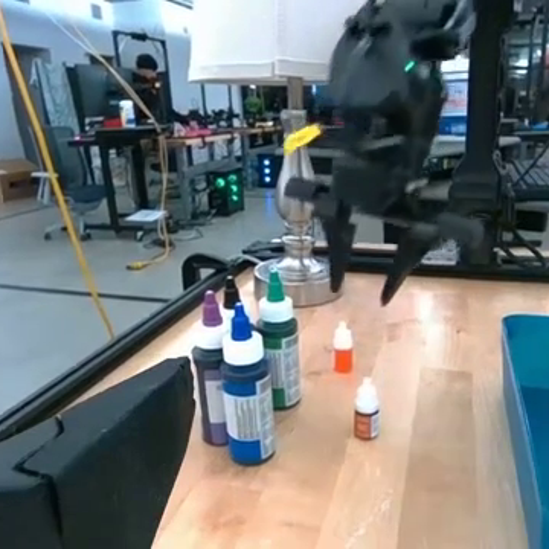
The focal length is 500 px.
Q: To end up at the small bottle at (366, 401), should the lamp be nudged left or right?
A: right
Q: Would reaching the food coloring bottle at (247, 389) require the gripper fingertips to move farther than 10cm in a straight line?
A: Yes
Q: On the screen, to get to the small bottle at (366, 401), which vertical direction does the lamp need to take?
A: down
